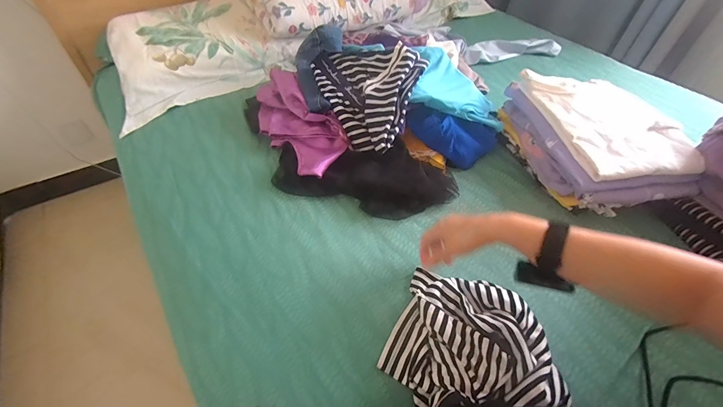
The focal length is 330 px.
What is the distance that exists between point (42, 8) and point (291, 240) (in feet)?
3.431

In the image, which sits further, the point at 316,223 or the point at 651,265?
the point at 316,223

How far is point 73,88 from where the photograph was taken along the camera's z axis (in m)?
1.252

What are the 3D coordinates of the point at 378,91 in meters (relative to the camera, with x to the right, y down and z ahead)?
(0.036, -0.233, 0.685)

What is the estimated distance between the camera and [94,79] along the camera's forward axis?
106.8 centimetres

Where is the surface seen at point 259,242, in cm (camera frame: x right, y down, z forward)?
(-18.6, 7.1, 59.8)

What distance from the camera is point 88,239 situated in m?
1.394

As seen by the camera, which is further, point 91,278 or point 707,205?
point 91,278

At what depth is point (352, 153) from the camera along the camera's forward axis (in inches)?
28.49

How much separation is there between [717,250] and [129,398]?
177.6 centimetres

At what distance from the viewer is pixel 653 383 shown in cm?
46.0

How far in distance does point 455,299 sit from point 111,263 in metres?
1.570

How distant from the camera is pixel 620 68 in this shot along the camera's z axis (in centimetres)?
108.1

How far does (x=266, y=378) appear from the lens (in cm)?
46.4

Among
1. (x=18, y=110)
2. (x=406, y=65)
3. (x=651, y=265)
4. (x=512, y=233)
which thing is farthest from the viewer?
(x=18, y=110)

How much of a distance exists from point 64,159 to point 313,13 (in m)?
1.217

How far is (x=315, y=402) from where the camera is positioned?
44.8 centimetres

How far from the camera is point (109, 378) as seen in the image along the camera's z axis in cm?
122.4

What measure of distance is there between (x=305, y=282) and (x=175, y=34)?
84.0cm

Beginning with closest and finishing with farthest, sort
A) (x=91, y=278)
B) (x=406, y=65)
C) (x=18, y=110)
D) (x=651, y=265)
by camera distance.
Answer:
(x=651, y=265) < (x=406, y=65) < (x=18, y=110) < (x=91, y=278)

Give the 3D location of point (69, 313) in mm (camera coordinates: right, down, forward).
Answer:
(-1086, 409, 1220)

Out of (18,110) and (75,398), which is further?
(18,110)

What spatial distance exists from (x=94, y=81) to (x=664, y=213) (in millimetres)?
1571
